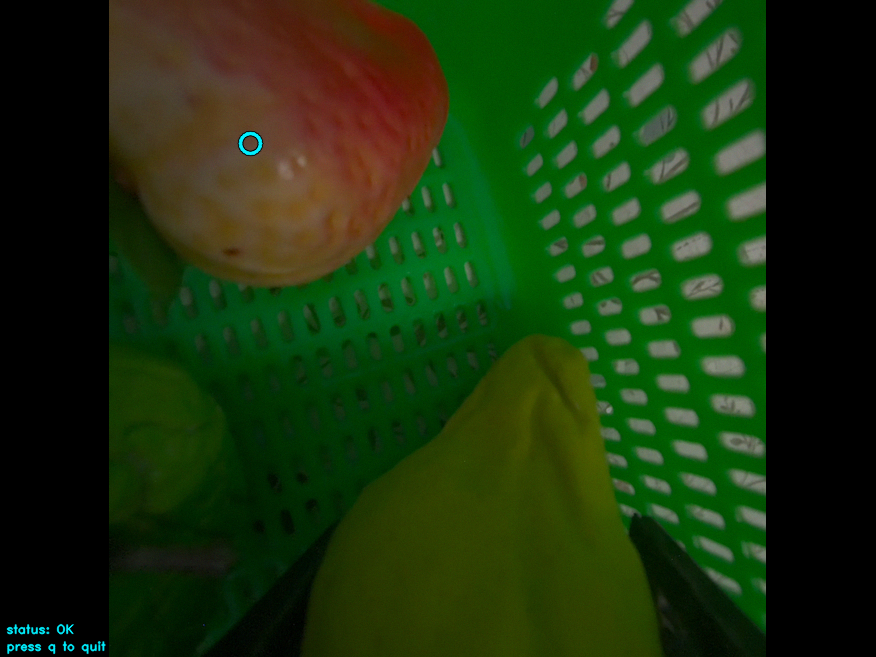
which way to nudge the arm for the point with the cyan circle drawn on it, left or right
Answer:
left
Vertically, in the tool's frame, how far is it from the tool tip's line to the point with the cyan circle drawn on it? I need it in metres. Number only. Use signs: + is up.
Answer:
0.086
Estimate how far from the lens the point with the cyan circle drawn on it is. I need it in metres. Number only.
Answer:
0.056
